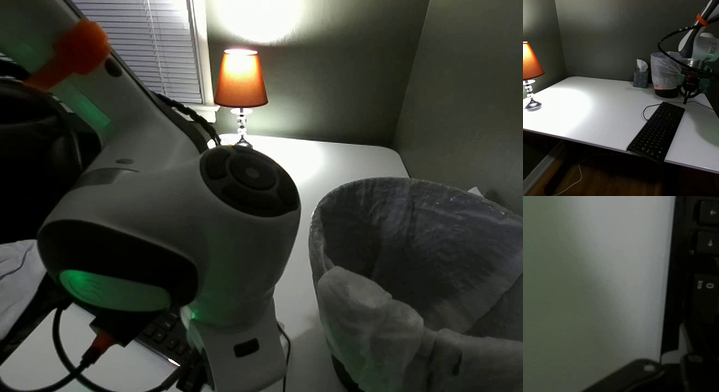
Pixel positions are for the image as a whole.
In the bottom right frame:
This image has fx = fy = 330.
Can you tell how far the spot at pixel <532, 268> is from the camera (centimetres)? 22
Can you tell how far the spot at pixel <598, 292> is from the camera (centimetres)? 23
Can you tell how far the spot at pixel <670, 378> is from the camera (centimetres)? 12
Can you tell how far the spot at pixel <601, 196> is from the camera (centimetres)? 22
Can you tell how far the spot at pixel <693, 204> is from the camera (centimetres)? 21
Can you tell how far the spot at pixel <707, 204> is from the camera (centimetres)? 21
